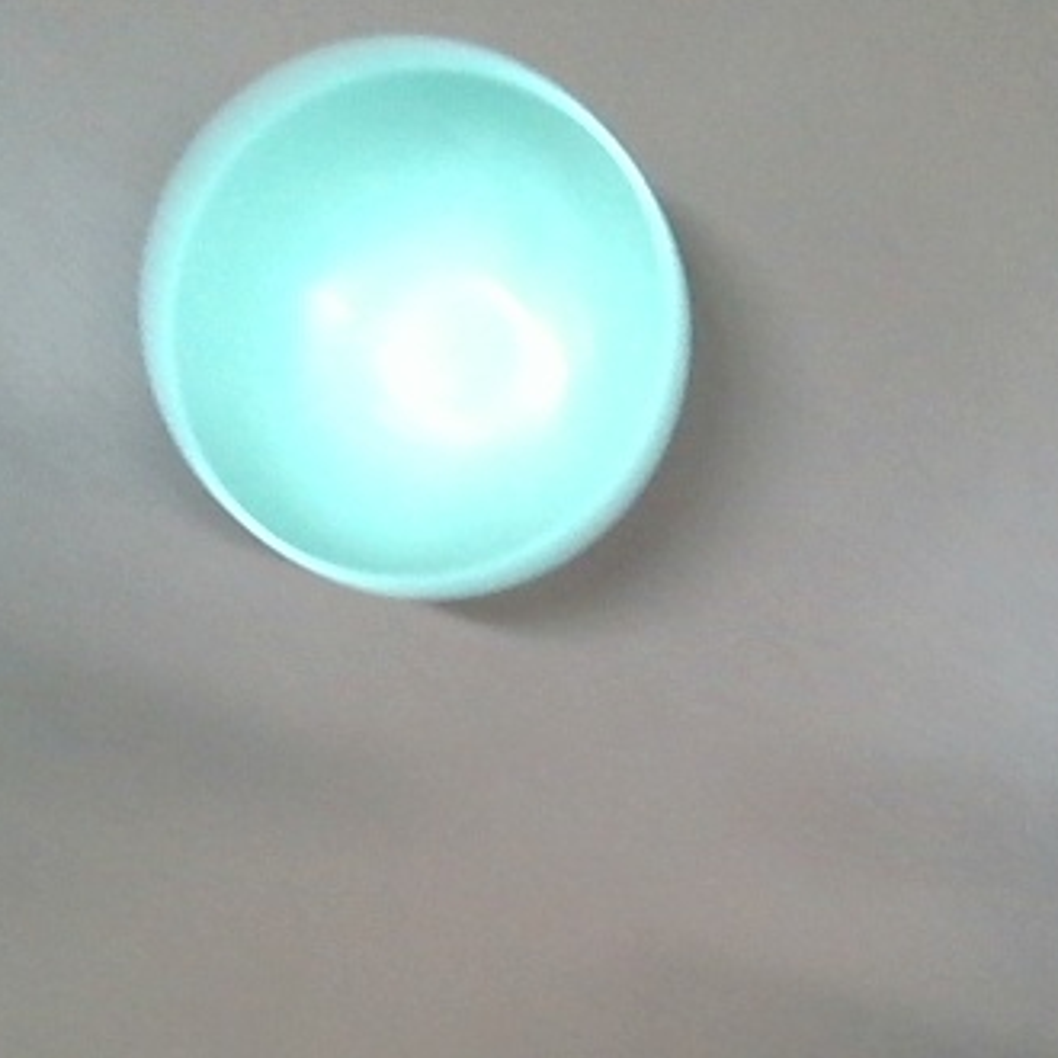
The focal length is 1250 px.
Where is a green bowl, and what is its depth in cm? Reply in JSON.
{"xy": [418, 335], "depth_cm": 35.8}
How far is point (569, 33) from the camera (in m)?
0.357
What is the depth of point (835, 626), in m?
0.373
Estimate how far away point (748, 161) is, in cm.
35.9
